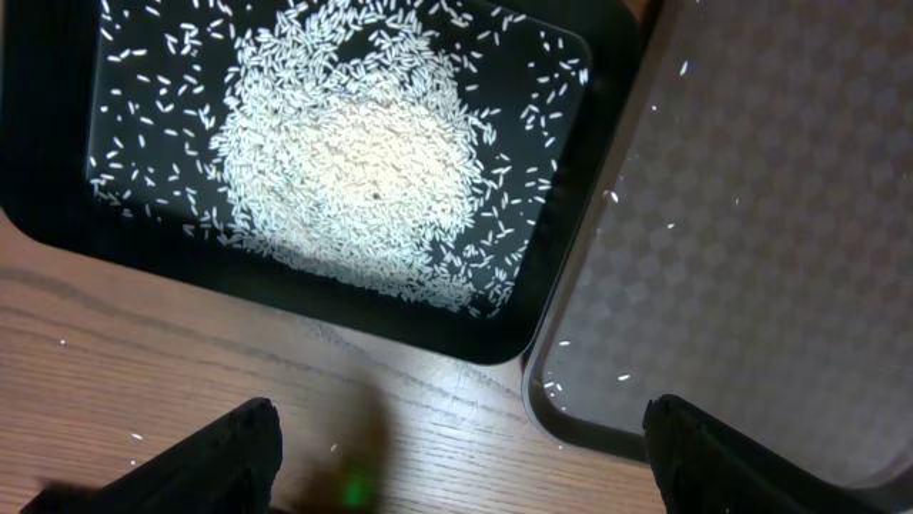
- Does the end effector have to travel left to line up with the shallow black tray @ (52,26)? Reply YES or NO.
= YES
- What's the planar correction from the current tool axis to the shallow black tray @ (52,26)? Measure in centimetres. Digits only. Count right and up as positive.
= [-19.1, 7.5]
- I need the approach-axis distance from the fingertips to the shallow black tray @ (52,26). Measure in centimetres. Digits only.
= 17.1
